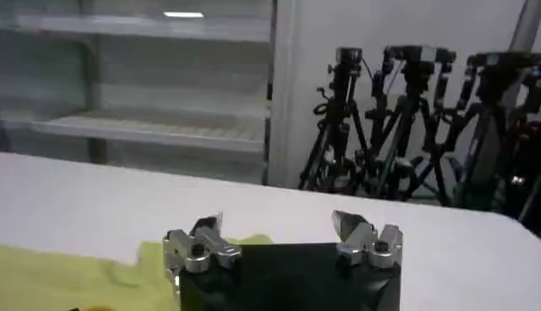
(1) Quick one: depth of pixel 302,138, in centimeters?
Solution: 147.6
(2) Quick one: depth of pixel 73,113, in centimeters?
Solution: 125.8
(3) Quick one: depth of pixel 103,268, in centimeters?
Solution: 29.7
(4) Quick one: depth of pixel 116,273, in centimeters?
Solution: 29.2
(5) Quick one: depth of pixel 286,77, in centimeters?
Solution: 134.7
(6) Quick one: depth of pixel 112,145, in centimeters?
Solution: 142.8
